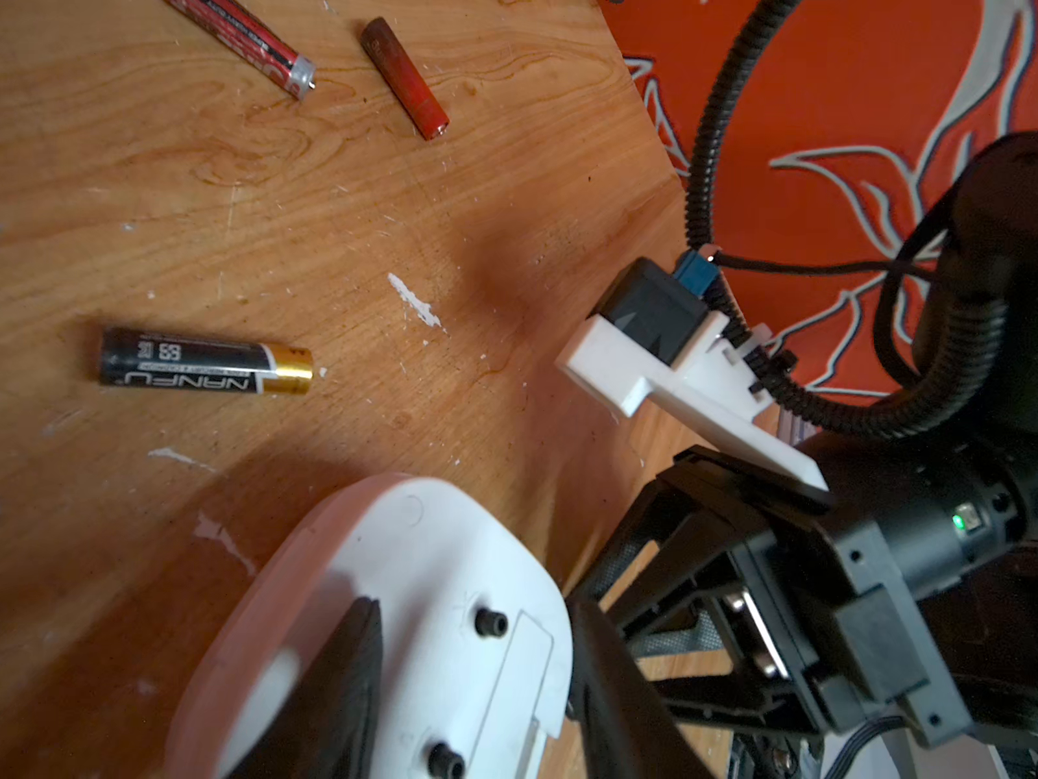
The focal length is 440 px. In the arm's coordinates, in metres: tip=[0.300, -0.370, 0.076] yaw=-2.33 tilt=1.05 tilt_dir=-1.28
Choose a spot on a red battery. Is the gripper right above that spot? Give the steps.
Red battery: at (286, 60)
Where the gripper would land: (435, 617)
Offset right in the image ≈ -0.054 m
Offset up in the image ≈ 0.166 m
Image right, in the arm's axes = (cos(yaw), sin(yaw)) = (cos(-2.33), sin(-2.33)) = (-0.688, -0.725)
Image up, in the arm's axes = (-sin(yaw), cos(yaw)) = (0.725, -0.688)
Move = offset right * image right + offset up * image up = -0.054 * (-0.688, -0.725) + 0.166 * (0.725, -0.688) = (0.158, -0.075) m
New position = tip + move = (0.300, -0.370) + (0.158, -0.075) = (0.458, -0.445) m
Distance to move = sqrt(0.158^2 + (-0.075)^2) = 0.175 m
Lined up (within 0.02 m)? 0.175 >= 0.02, so no
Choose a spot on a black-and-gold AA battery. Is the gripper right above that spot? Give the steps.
Black-and-gold AA battery: at (143, 358)
Where the gripper would land: (435, 617)
Offset right in the image ≈ -0.069 m
Offset up in the image ≈ 0.054 m
Image right, in the arm's axes = (cos(yaw), sin(yaw)) = (cos(-2.33), sin(-2.33)) = (-0.688, -0.725)
Image up, in the arm's axes = (-sin(yaw), cos(yaw)) = (0.725, -0.688)
Move = offset right * image right + offset up * image up = -0.069 * (-0.688, -0.725) + 0.054 * (0.725, -0.688) = (0.087, 0.013) m
New position = tip + move = (0.300, -0.370) + (0.087, 0.013) = (0.387, -0.357) m
Distance to move = sqrt(0.087^2 + 0.013^2) = 0.088 m
Lined up (within 0.02 m)? 0.088 >= 0.02, so no
